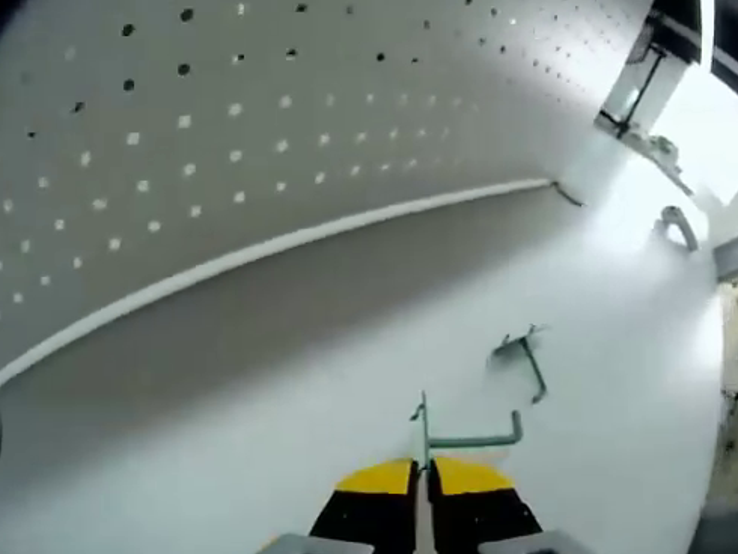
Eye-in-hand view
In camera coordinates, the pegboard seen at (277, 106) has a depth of 5.6 in.
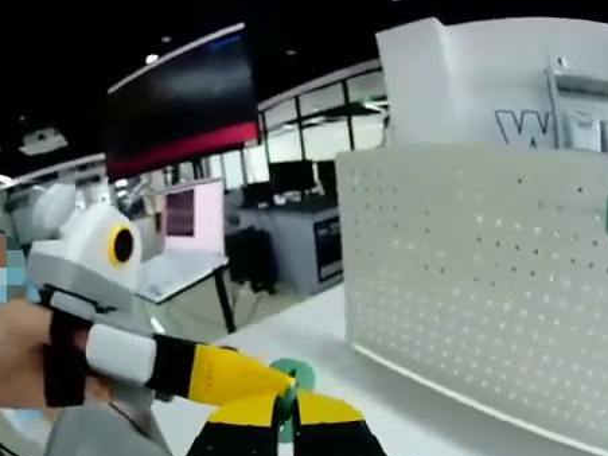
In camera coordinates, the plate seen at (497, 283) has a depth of 11.5 in.
